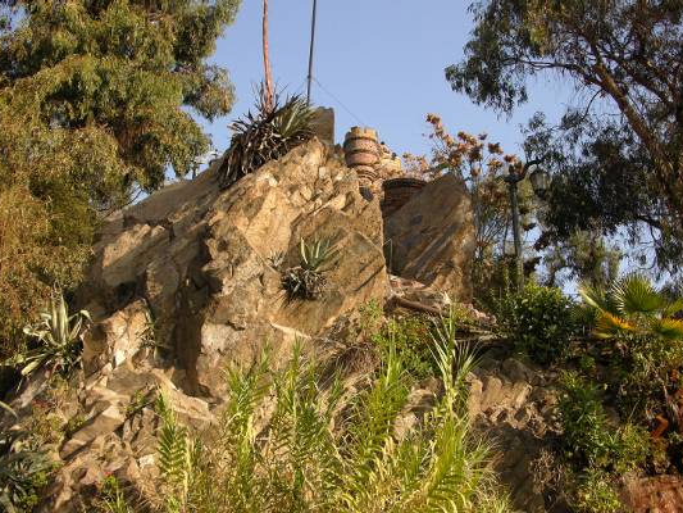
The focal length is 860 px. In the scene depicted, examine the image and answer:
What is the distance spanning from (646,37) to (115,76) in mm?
12253

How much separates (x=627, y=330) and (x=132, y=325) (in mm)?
7524

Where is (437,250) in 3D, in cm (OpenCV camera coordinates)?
(200, -12, 1800)

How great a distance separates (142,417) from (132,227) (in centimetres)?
627

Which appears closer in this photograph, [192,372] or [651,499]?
[651,499]

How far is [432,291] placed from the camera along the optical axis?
52.8 feet

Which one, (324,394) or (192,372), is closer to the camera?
(324,394)

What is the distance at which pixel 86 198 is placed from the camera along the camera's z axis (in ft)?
57.4

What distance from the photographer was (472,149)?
25454mm

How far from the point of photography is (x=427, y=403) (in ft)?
39.5

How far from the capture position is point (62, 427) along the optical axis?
11.9m

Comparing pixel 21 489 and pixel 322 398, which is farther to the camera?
pixel 21 489

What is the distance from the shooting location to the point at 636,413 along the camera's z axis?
11.8 m

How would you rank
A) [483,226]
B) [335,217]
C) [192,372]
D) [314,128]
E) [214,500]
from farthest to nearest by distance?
[483,226] > [314,128] > [335,217] > [192,372] > [214,500]

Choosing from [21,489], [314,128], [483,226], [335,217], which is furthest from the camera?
[483,226]

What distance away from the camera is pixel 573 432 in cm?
1107

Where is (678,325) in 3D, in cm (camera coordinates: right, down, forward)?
(467, 95, 1201)

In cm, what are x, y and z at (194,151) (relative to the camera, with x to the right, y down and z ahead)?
(-392, -278, 2298)

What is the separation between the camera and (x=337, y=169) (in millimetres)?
17469

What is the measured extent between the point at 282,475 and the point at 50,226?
31.0 ft

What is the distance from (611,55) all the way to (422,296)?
28.6 ft

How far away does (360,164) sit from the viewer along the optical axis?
23099 millimetres

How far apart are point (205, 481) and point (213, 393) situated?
5194 millimetres
